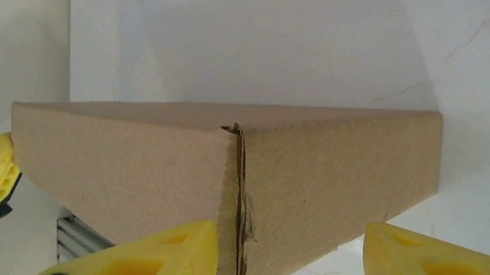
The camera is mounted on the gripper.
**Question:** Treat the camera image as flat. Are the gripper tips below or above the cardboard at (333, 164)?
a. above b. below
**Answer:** b

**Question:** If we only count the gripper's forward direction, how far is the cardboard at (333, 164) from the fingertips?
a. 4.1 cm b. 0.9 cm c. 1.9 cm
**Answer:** a

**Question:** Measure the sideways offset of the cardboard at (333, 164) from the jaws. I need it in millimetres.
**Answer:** 16 mm to the right.

